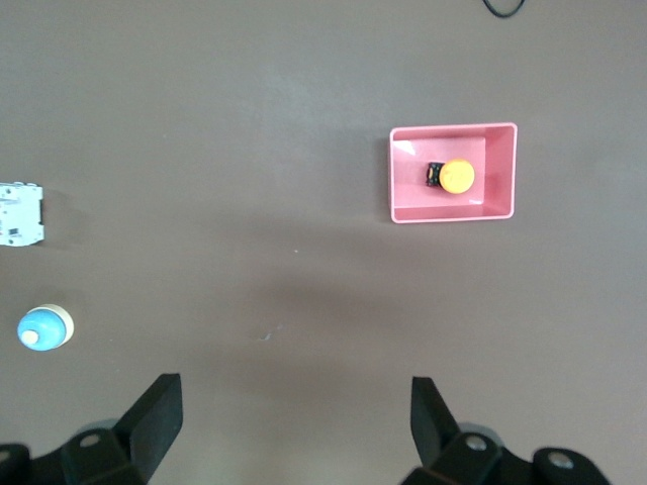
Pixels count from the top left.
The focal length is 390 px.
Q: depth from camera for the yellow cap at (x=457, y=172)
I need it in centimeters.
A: 44 centimeters.
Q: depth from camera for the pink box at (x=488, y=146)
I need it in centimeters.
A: 50 centimeters.
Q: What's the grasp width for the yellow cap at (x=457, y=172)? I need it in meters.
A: Roughly 0.04 meters.
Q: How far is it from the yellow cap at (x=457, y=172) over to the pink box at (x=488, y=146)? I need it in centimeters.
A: Close to 10 centimeters.
